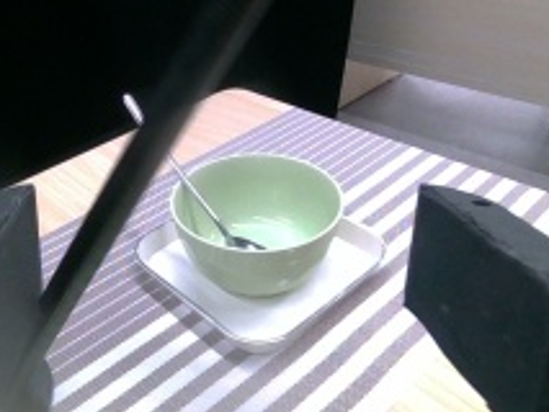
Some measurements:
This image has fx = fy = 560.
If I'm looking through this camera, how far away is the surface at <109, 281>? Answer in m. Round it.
0.42 m
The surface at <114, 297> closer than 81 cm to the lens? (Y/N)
Y
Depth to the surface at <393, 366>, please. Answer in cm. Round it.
37 cm
